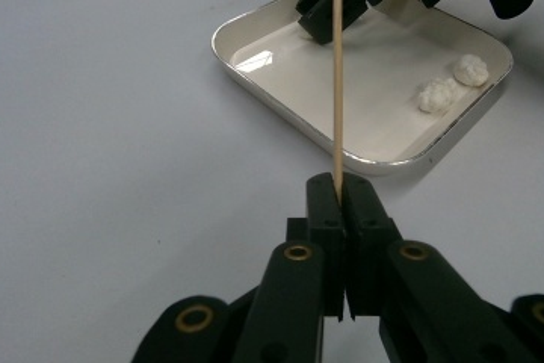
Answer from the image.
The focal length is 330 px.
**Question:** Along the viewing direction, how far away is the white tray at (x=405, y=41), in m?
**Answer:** About 0.24 meters.

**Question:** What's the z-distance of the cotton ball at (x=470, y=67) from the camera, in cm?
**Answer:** The depth is 21 centimeters.

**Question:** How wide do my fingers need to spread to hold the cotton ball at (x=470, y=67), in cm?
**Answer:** Roughly 2 centimeters.

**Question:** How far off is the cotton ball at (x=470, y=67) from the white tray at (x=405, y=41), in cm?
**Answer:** About 5 centimeters apart.

